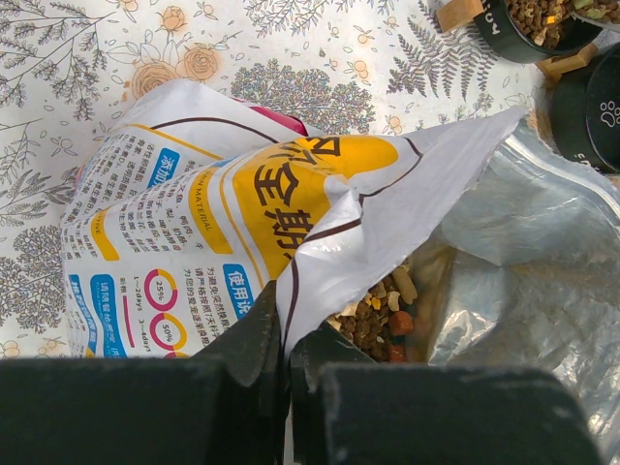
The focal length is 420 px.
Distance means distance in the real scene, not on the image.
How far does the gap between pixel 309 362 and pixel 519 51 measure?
41.2cm

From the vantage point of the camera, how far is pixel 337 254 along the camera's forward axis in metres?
0.11

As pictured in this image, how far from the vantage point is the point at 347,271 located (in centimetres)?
10.9

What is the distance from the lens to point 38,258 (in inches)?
12.74

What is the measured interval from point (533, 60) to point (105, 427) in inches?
18.54

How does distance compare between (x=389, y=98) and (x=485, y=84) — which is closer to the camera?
(x=389, y=98)

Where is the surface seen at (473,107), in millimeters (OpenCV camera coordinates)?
(160, -123, 417)

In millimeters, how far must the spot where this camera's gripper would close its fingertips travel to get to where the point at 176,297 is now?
63

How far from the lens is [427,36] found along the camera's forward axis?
396 millimetres

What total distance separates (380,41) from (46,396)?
40.8cm

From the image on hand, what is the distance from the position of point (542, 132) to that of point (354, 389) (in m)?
0.49

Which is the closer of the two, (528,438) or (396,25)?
(528,438)

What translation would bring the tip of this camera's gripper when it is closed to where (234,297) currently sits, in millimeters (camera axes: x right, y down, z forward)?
(-22, 6, 20)

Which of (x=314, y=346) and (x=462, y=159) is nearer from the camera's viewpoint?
(x=314, y=346)

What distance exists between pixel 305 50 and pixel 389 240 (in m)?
0.30

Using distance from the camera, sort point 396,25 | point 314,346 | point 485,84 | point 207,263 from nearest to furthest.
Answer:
point 314,346
point 207,263
point 396,25
point 485,84

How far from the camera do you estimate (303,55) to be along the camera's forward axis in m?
0.37

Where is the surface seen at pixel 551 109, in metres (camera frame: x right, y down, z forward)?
(0.245, -0.125, 0.433)

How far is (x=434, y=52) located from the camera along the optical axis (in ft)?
1.31

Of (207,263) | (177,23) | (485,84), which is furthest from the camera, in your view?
(485,84)

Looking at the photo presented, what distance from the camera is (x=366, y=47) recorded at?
0.38 meters

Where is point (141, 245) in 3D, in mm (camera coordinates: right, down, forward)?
(-78, 6, 188)

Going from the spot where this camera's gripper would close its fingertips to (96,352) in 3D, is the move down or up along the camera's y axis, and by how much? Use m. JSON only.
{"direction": "down", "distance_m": 0.045}

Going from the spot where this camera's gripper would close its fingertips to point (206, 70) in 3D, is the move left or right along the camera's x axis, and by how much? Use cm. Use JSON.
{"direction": "left", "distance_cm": 7.8}

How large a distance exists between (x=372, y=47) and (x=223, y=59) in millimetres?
136

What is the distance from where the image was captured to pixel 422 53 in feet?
1.30

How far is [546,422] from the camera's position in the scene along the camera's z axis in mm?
32
